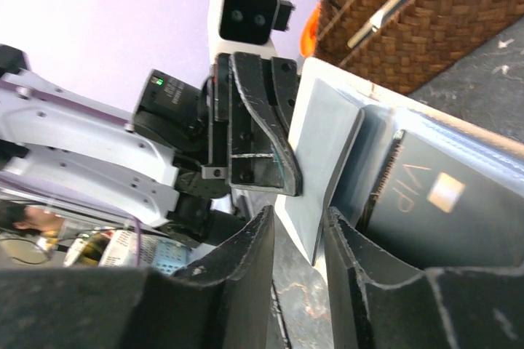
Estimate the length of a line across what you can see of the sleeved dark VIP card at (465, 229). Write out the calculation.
Physical span ≈ 5.5 cm
Endpoints: (378, 179), (522, 262)
Apparent span = √((522 - 378)² + (262 - 179)²) = 166 px
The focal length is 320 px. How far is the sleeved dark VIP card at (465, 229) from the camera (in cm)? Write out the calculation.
Distance from the camera = focal length · physical span / apparent span = 320 · 5.5 / 166 = 10.6 cm
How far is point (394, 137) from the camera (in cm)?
11.9
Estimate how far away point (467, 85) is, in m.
0.263
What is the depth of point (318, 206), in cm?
15.6
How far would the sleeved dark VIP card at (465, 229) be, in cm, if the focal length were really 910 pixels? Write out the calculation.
Distance from the camera = focal length · physical span / apparent span = 910 · 5.5 / 166 = 30.2 cm
